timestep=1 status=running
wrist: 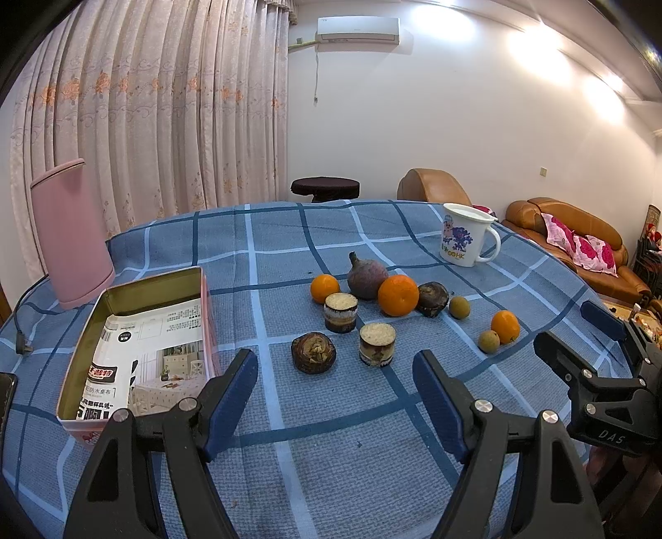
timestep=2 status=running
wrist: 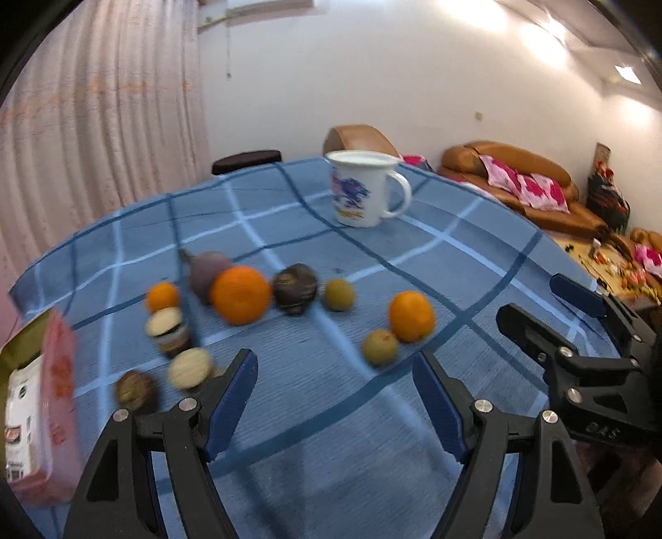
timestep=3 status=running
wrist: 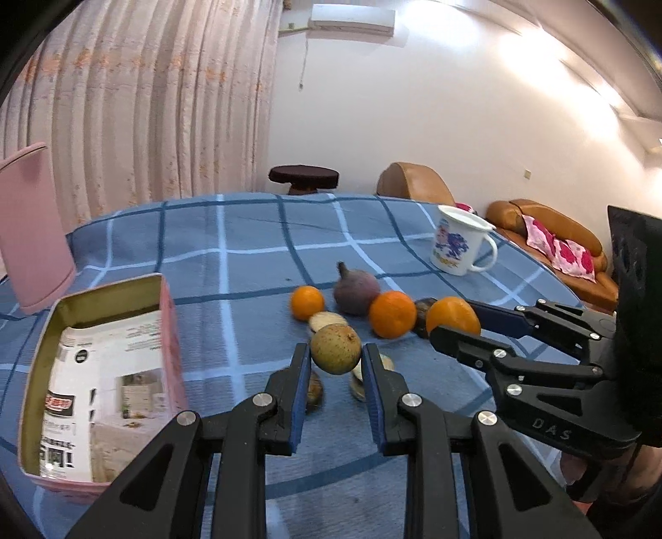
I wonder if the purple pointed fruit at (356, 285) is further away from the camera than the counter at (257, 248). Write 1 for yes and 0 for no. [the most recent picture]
0
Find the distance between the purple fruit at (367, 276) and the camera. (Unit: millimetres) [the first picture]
Roughly 293 mm
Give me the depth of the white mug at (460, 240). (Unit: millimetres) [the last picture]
Roughly 359 mm
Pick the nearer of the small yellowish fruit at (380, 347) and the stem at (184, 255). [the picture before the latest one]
The small yellowish fruit
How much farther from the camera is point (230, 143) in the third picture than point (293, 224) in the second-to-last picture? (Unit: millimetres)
1356 mm
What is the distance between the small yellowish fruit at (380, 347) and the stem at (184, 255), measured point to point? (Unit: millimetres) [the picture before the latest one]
Roughly 185 mm
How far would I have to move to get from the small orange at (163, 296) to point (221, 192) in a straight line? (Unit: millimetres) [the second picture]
Roughly 250 mm
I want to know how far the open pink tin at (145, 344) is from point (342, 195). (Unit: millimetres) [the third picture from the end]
Roughly 2080 mm
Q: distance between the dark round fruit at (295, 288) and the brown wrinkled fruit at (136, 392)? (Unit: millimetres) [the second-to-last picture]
Roughly 152 mm
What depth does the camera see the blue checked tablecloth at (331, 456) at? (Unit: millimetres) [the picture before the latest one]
Roughly 123 mm
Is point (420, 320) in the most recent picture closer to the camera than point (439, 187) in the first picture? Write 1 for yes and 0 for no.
1
